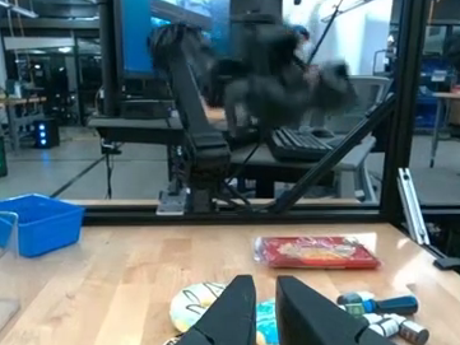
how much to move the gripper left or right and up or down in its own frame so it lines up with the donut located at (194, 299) left 4.5 cm; down 18.7 cm
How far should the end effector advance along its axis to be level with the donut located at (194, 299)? 30.2 cm
